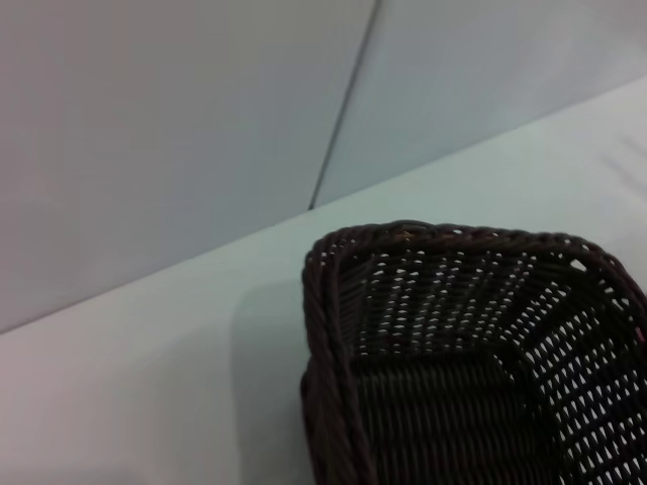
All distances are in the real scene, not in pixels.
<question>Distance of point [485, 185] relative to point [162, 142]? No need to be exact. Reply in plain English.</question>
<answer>About 353 millimeters, straight-line.</answer>
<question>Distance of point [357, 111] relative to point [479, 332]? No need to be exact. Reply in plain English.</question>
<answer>About 189 millimeters, straight-line.</answer>
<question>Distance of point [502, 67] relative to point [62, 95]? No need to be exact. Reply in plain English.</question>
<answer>About 377 millimeters, straight-line.</answer>
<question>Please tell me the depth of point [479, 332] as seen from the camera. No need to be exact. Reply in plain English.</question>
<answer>Estimated at 466 millimeters.</answer>
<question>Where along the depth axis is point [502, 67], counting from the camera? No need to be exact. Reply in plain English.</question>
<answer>It's about 528 millimeters away.</answer>
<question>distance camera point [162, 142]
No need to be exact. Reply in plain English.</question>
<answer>Depth: 347 millimeters.</answer>
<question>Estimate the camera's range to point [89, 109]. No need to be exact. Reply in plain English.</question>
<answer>299 millimeters, roughly.</answer>
